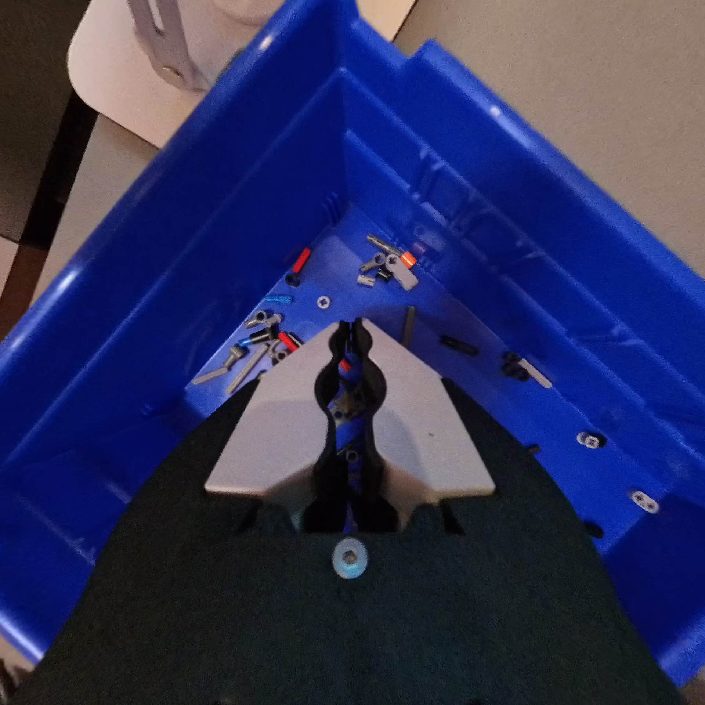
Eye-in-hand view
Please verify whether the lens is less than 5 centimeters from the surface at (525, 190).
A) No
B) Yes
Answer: A
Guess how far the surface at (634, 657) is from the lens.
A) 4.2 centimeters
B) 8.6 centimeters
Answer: A
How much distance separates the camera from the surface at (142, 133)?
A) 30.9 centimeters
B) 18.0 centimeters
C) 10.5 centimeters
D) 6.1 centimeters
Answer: B
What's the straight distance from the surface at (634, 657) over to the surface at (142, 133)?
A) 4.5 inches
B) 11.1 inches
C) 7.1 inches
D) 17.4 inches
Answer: B
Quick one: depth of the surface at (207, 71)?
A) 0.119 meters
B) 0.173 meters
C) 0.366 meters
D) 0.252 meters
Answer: B
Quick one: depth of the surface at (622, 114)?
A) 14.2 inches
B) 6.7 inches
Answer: B
